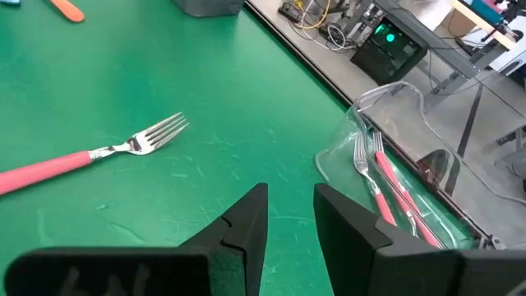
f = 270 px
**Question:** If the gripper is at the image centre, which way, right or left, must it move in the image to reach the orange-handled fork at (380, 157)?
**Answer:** right

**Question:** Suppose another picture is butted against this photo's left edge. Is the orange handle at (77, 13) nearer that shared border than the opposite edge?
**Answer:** yes

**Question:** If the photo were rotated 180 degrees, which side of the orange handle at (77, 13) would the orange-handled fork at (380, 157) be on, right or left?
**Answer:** left

